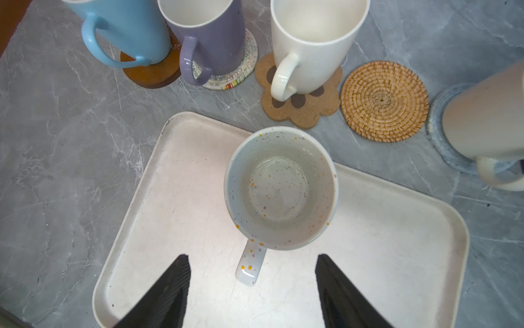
How far must the arm move sideways so the gripper is aligned with the handle at (282, 91), in cm? Just the number. Count right as positive.
Answer: 2.7
I need the approach-axis distance from the fingertips to the tray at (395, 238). (Unit: cm) Just the number.
Answer: 8.7
Report the horizontal and vertical correction that brings the gripper in line with the brown disc at (384, 101). (Unit: cm) Just the number. Positive means right and down.
Answer: [17.1, -4.2]
Could you tell me how far to the left or right the speckled cup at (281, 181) is from the fingers, in cm? Just the number. Positive means right.
Answer: 3.4
How far ahead of your fingertips is the paw-shaped brown coaster at (303, 108), counting only the way the gripper faces, in cm? Just the number.
Answer: 18.7
What lateral and vertical jog brings the TCP onto the line toward the paw-shaped brown coaster at (303, 108), in cm? Just the number. Count right and down as positive.
Answer: [6.7, -3.2]
